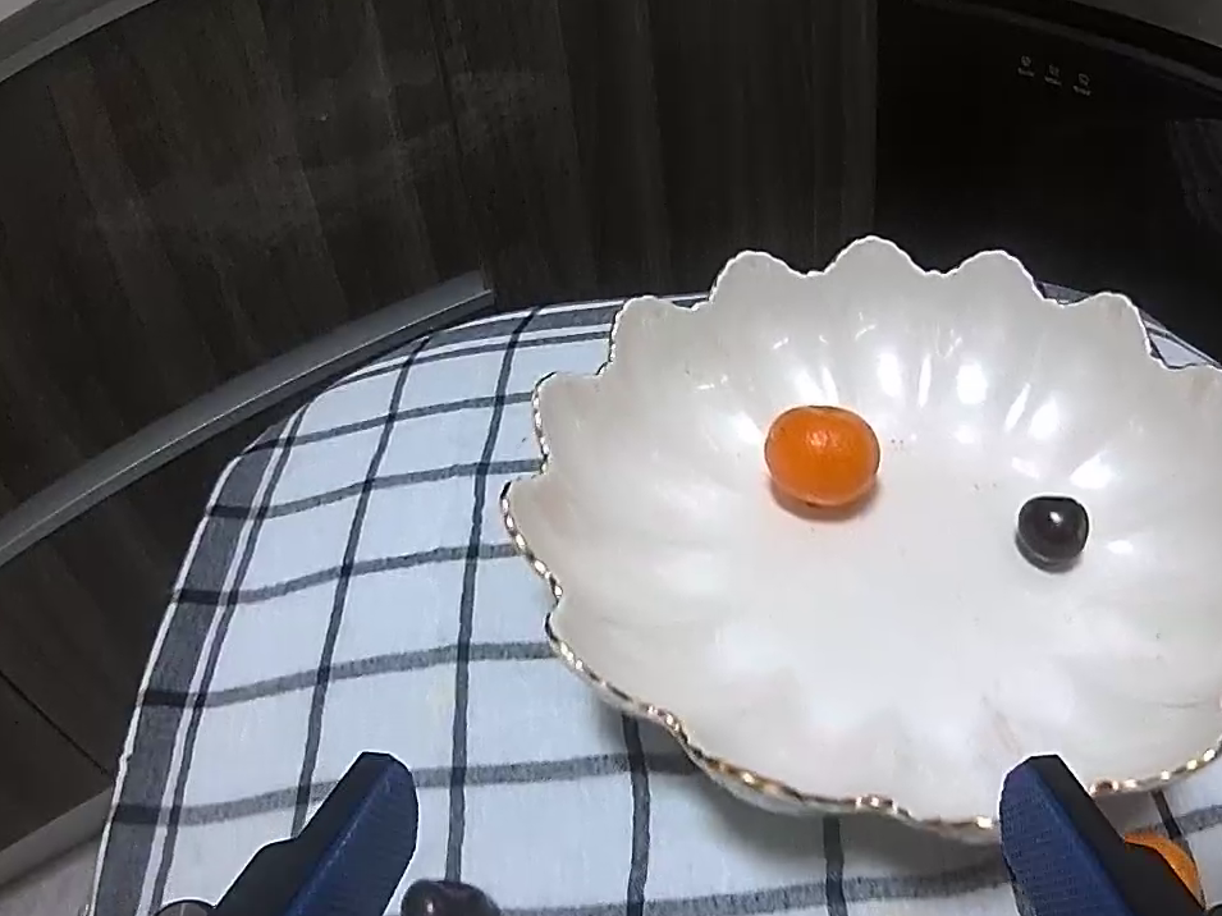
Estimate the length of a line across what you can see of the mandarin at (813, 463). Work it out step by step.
Actual size ≈ 4.6 cm
Opposite edges: (764, 463), (879, 463)
Apparent size = 879 − 764 = 115 px
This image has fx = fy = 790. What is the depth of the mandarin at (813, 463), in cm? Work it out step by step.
Depth = focal length × actual size ÷ apparent size = 790 × 4.6 ÷ 115 = 31.6 cm
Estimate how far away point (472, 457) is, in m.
0.372
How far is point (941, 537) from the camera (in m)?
0.311
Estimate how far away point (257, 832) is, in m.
0.240
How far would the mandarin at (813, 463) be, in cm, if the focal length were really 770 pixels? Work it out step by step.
Depth = focal length × actual size ÷ apparent size = 770 × 4.6 ÷ 115 = 30.8 cm
